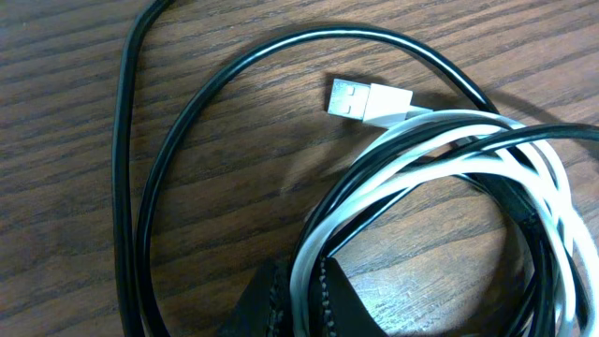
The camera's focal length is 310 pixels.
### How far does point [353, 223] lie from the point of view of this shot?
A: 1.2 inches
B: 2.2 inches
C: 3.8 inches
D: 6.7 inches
C: 3.8 inches

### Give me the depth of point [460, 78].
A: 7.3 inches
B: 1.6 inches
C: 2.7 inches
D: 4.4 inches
D: 4.4 inches

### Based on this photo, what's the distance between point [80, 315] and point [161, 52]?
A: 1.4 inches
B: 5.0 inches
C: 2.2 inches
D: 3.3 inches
D: 3.3 inches

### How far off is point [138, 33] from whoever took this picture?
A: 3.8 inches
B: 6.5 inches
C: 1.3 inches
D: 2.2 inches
A: 3.8 inches

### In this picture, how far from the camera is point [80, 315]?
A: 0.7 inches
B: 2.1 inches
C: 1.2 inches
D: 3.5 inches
D: 3.5 inches

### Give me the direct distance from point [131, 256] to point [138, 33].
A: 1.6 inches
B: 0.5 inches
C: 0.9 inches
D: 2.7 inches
D: 2.7 inches

